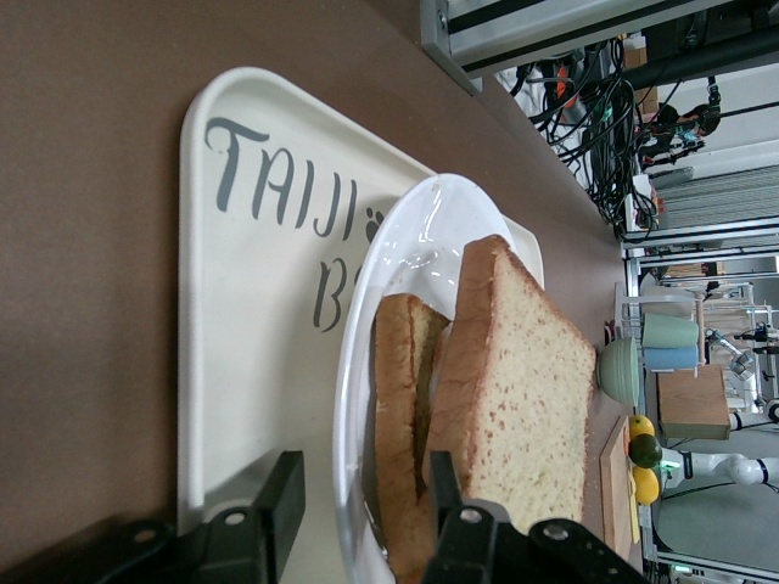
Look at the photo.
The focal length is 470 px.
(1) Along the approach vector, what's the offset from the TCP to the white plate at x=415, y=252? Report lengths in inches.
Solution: 2.4
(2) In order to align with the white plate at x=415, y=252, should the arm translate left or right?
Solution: right
